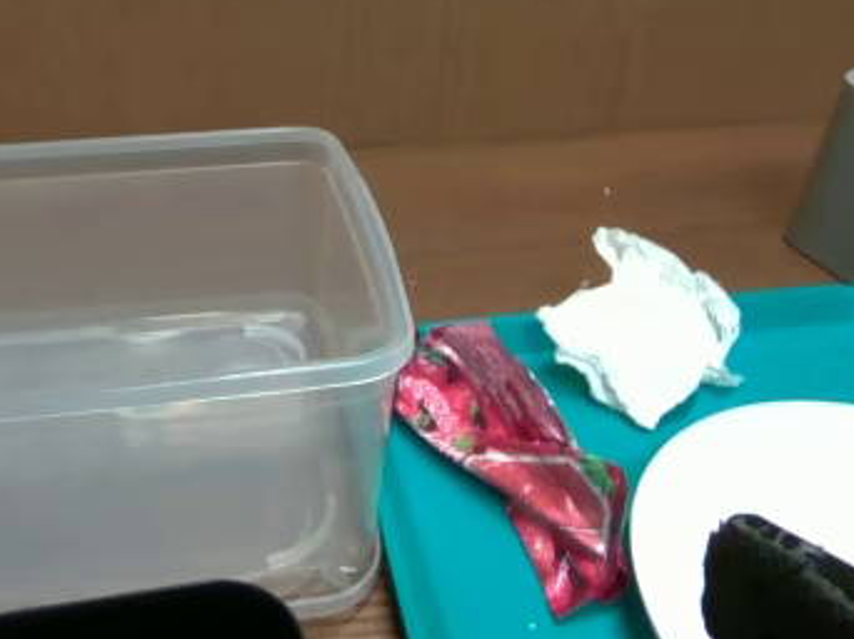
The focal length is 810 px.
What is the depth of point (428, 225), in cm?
51.6
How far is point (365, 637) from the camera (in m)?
0.26
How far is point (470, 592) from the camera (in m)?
0.28
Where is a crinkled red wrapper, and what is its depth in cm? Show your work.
Pixel: (473, 403)
Opposite edges: (427, 334), (623, 589)
Apparent size = √((623 - 427)² + (589 - 334)²) = 322 px
Real size ≈ 12.6 cm
Depth = focal length × real size / apparent size = 810 × 12.6 / 322 = 31.7 cm
